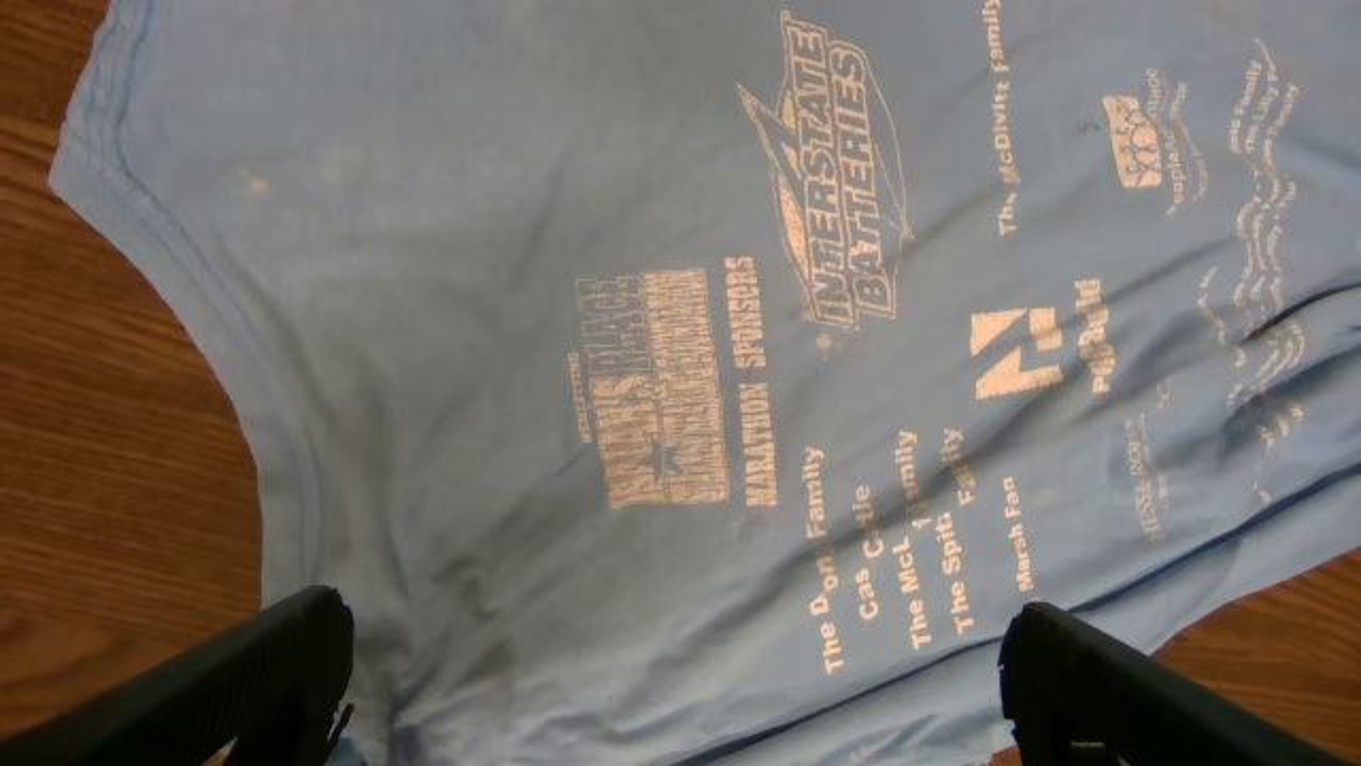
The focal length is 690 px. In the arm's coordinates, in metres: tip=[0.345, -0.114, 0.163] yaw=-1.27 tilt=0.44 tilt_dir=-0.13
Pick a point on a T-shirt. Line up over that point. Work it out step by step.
T-shirt: at (773, 330)
Going straight down, the gripper lands at: (594, 447)
Gap right in the image ≈ 0.068 m
Gap up in the image ≈ 0.044 m
Image right, in the arm's axes = (cos(yaw), sin(yaw)) = (cos(-1.27), sin(-1.27)) = (0.296, -0.955)
Image up, in the arm's axes = (-sin(yaw), cos(yaw)) = (0.955, 0.296)
Move = gap right × image right + gap up × image up = 0.068 × (0.296, -0.955) + 0.044 × (0.955, 0.296) = (0.062, -0.052) m
New position = tip + move = (0.345, -0.114) + (0.062, -0.052) = (0.407, -0.166) m
Distance to move = √(0.062² + (-0.052)²) = 0.081 m
Lined up to begin with (within 0.02 m)? 0.081 ≥ 0.02, so no
